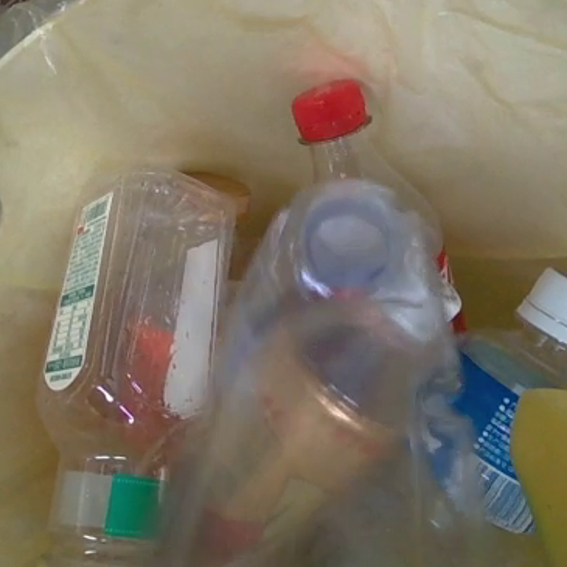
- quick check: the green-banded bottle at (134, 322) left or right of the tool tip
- left
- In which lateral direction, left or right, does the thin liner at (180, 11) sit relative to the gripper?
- left
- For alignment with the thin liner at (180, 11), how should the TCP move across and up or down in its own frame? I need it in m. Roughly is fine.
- 0.02 meters left and 0.04 meters up
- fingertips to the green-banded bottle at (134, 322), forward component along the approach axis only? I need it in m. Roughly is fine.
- about 0.12 meters
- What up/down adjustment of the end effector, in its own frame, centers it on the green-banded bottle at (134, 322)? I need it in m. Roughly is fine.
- 0.07 meters down
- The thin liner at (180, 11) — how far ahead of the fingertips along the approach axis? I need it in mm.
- about 158 millimeters
